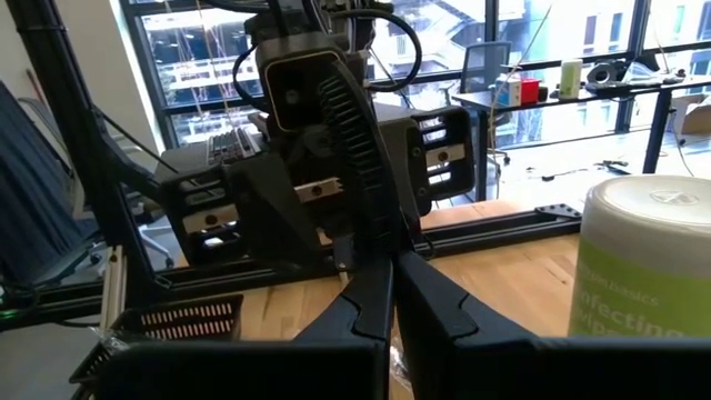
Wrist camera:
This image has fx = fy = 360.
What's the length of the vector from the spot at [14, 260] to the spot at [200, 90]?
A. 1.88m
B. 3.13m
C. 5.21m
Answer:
A.
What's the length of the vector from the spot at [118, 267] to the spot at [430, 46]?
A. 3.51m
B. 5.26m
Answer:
A.
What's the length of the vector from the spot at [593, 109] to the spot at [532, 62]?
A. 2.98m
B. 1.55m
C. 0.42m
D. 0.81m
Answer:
D.
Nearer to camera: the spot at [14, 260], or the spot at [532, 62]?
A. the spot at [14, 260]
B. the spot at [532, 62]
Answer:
A.
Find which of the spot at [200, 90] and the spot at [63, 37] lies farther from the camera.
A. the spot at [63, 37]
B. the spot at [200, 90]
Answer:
B.
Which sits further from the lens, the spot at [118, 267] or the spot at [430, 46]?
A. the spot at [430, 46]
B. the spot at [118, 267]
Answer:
A.
